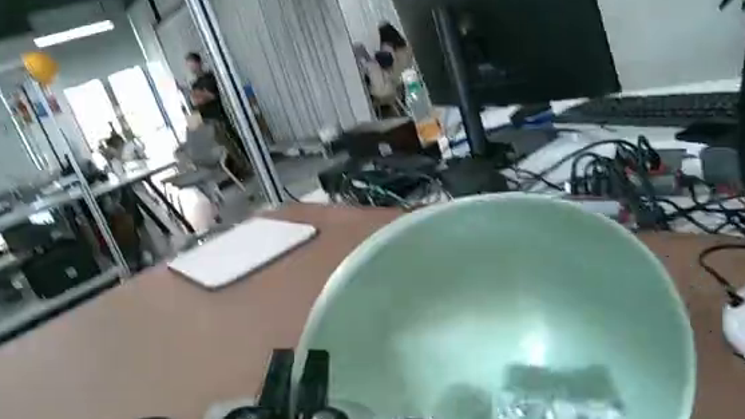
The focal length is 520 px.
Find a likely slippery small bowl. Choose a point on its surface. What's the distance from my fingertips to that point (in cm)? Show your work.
Where the fingertips would meet: pixel (301, 378), depth ≈ 15.6 cm
Likely slippery small bowl: pixel (474, 289), depth ≈ 18.2 cm
Forward = object depth − fingertip depth = 18.2 − 15.6 = 2.6 cm
Right of the fingertips ≈ 5.9 cm
Down from the fingertips ≈ -2.3 cm
Total distance = √(forward² + right² + down²) = √(2.6² + 5.9² + (-2.3)²) = 6.8 cm
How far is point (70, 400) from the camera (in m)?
0.69
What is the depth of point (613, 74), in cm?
81.8
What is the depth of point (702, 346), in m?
0.41
